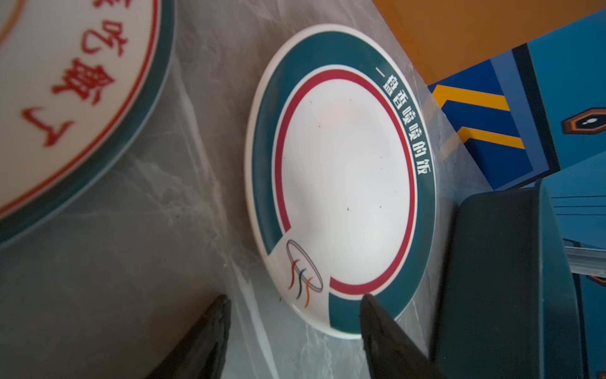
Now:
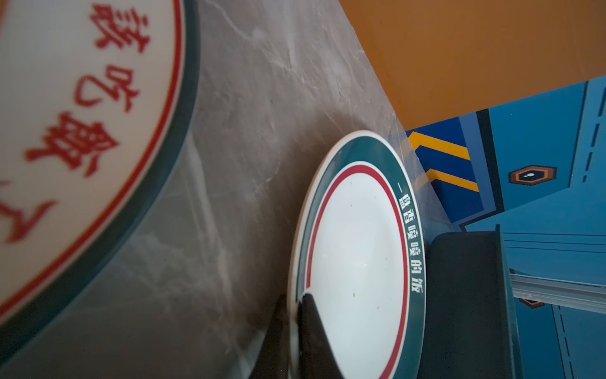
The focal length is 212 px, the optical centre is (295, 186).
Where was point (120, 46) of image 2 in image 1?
[111, 4]
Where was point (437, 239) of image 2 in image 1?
[468, 200]
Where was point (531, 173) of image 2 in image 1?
[593, 119]
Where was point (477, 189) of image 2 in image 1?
[522, 145]
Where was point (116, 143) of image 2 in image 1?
[113, 80]
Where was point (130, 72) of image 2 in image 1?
[120, 24]
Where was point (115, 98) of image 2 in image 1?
[111, 45]
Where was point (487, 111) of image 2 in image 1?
[525, 47]
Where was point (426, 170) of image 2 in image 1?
[457, 128]
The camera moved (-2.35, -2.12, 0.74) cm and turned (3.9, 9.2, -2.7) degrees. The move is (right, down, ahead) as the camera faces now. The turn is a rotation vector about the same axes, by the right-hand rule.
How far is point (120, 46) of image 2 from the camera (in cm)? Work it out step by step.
Same point in image 1: (111, 4)
Lens distortion: small, but non-square pixels can throw off triangulation
Depth by eye: about 5.9 cm
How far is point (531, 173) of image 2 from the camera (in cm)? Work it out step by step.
Same point in image 1: (593, 119)
Lens distortion: small
Without the rotation = (593, 119) rotated by (-3.9, -9.2, 2.7) degrees = (508, 155)
Shift in x = 508 - 531 = -23 px
Pixels from centre = 508 - 295 = 213 px
Depth = (focal length * move right - pixels from centre * move ahead) / shift = (212 * (-2.35) - 213 * 0.74) / (-23) = (-498.2 - 157.62) / (-23) = -655.82 / (-23) = 28.5 cm
